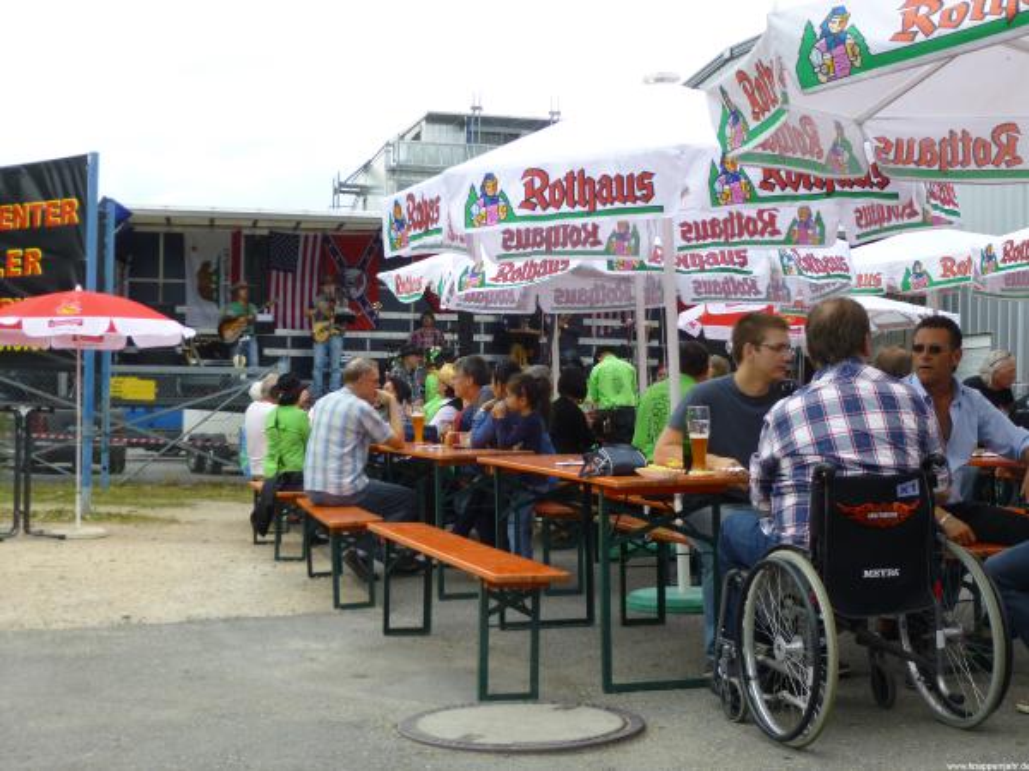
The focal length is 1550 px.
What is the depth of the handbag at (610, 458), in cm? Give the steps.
Edges: (582, 461), (646, 461)
Physical span ≈ 23.0 cm
Span in the image = 646 - 582 = 64 px
Distance from the camera = focal length * physical span / span in the image = 1550 * 23.0 / 64 = 557.0 cm
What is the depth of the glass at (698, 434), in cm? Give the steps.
Edges: (698, 406), (698, 471)
Physical span ≈ 24.2 cm
Span in the image = 471 - 406 = 65 px
Distance from the camera = focal length * physical span / span in the image = 1550 * 24.2 / 65 = 577.1 cm
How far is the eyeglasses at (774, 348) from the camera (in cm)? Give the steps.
Edges: (760, 345), (791, 349)
Physical span ≈ 11.6 cm
Span in the image = sqrt((791 - 760)^2 + (349 - 345)^2) = 31 px
Distance from the camera = focal length * physical span / span in the image = 1550 * 11.6 / 31 = 580.0 cm
